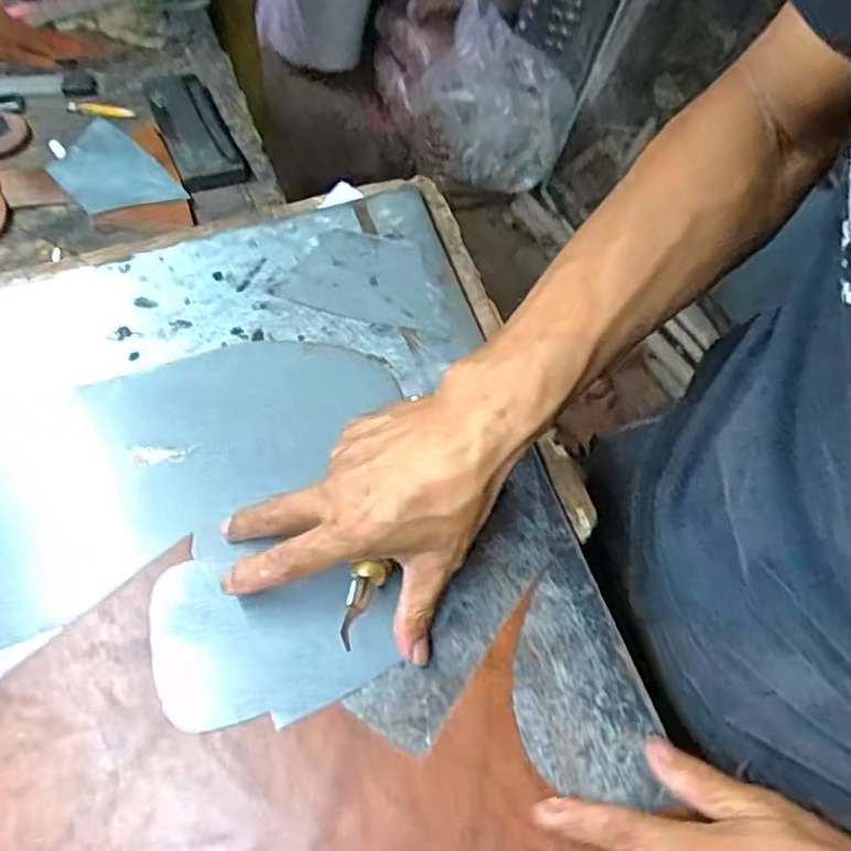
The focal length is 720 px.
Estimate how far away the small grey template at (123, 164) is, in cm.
59.0
